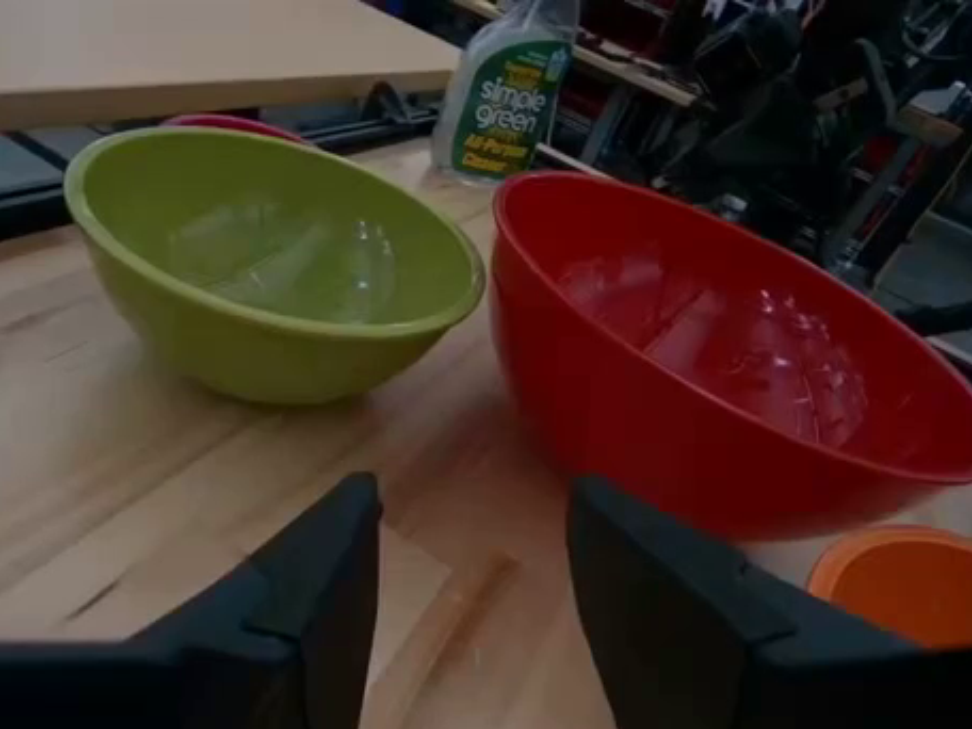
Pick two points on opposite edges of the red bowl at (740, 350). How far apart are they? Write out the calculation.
Actual span ≈ 19.9 cm
Edge pixels: (492, 276), (963, 485)
Apparent span = √((963 − 492)² + (485 − 276)²) = 515 px
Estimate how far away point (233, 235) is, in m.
0.37
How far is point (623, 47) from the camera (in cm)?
302.2
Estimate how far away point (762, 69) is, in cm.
50.4
